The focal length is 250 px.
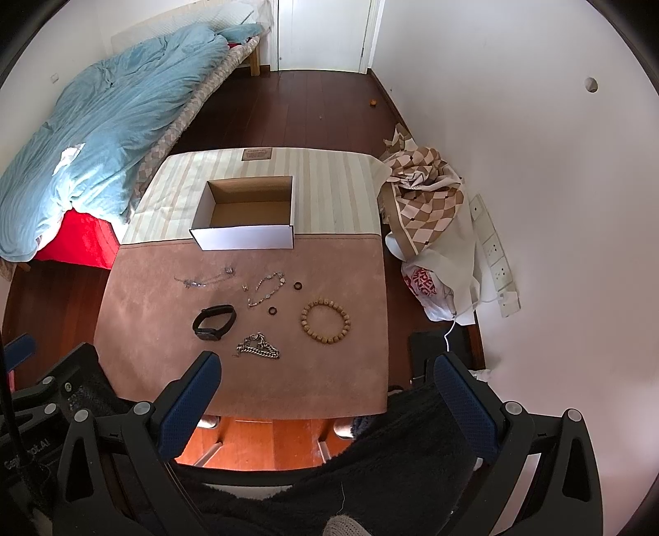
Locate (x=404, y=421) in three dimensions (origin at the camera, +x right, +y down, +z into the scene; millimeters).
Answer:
(113, 207, 322)

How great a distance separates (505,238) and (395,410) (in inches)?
25.74

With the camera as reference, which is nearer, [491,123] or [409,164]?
[491,123]

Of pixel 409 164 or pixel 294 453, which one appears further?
pixel 409 164

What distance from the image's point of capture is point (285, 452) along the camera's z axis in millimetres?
664

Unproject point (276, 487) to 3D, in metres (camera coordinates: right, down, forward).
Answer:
(-0.084, 0.339, 0.307)

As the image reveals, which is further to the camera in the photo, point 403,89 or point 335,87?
point 335,87

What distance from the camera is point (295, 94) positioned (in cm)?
156.6

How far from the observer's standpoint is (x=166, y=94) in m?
0.56

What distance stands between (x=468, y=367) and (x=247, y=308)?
2.680ft

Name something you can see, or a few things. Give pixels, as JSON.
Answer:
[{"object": "bead bracelet", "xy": [325, 322]}, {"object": "white box", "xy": [247, 223]}]

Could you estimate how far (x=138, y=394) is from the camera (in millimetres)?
318

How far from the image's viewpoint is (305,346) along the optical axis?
1.277ft

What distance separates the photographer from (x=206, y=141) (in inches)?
49.59

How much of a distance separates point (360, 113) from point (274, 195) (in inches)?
56.88

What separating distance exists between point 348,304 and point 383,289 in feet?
0.23

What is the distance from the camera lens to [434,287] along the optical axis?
0.75 metres

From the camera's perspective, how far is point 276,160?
1.835ft
